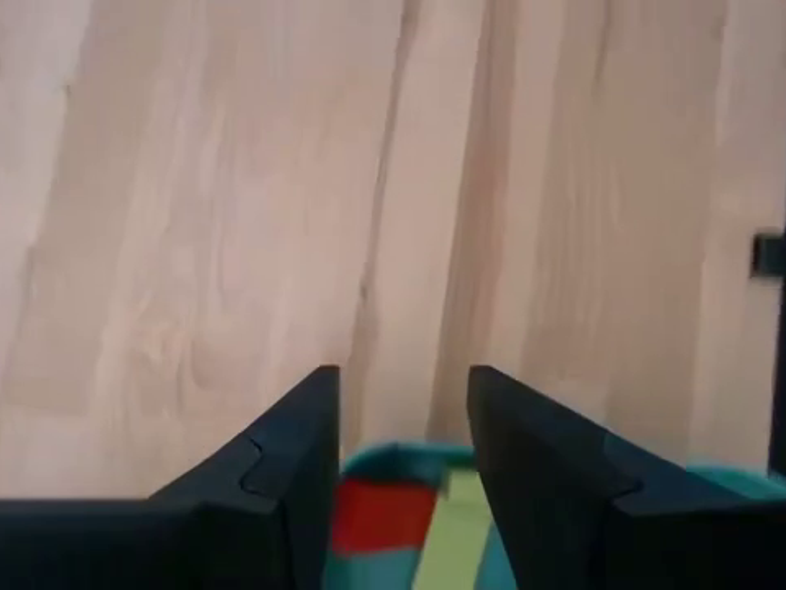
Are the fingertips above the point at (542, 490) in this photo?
yes

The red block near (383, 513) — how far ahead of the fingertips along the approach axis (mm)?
124

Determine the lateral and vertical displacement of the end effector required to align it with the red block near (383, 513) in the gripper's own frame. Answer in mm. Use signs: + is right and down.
[7, 143]

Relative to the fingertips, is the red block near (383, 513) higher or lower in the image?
lower

